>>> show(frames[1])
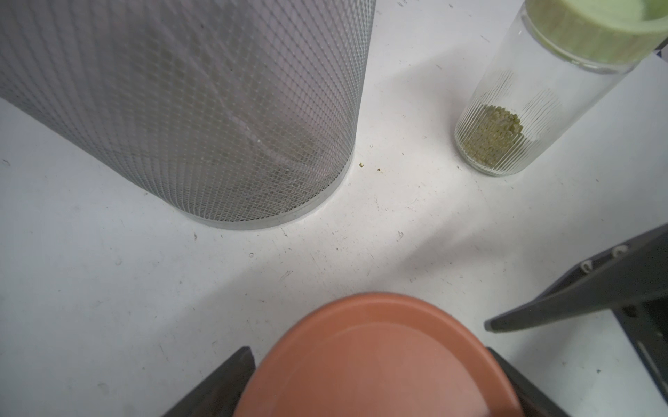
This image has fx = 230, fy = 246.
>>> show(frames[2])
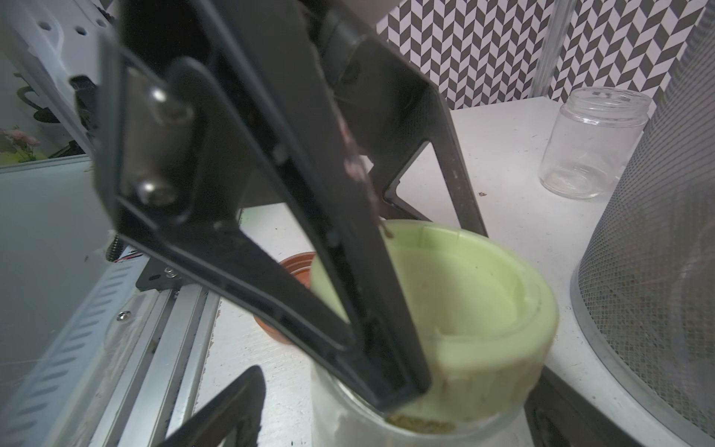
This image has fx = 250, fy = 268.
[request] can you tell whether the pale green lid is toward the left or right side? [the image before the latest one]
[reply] right
